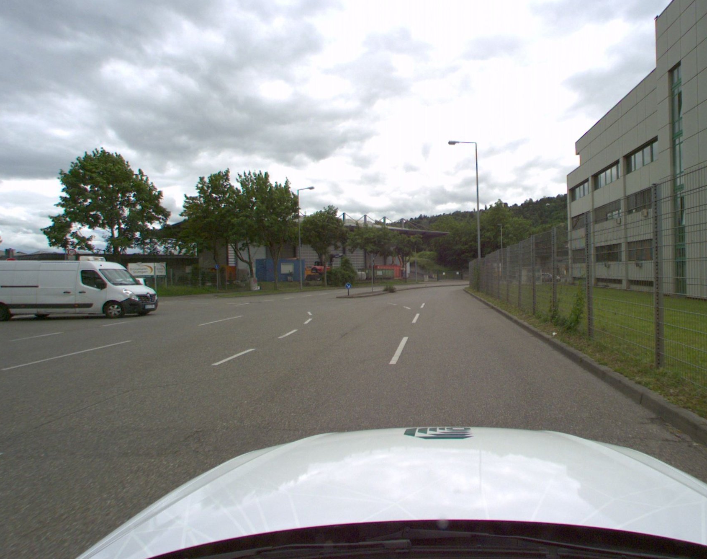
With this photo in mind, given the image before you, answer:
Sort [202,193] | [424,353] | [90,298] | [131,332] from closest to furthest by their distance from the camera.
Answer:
[424,353]
[131,332]
[90,298]
[202,193]

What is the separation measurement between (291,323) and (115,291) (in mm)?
9091

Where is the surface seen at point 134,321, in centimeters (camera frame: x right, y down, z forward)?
(-758, 147, 1647)

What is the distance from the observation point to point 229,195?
4662 cm

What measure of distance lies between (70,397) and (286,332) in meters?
5.56

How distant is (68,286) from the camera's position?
62.1 feet

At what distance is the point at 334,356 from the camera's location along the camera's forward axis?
25.7 feet

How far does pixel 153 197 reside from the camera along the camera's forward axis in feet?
147

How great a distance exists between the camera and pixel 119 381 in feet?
22.4

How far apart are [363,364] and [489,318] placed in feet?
24.0

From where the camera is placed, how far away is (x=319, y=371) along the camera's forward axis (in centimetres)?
664

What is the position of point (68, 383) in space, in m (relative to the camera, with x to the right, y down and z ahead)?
(-4.02, 1.49, 6.90)

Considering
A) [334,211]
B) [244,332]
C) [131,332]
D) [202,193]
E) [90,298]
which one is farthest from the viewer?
[334,211]

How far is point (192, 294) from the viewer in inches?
1640

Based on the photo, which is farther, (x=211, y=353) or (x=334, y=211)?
(x=334, y=211)

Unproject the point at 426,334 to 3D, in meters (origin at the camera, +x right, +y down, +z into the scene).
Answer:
(1.89, 1.36, 10.03)

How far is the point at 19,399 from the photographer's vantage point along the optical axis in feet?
20.2

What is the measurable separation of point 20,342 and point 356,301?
15.2 m

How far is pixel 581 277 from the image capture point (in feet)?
24.8

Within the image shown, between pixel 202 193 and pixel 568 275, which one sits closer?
pixel 568 275

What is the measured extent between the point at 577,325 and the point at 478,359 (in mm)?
2874

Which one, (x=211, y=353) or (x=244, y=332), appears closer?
(x=211, y=353)

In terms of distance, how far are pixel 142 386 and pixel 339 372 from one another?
8.81 ft
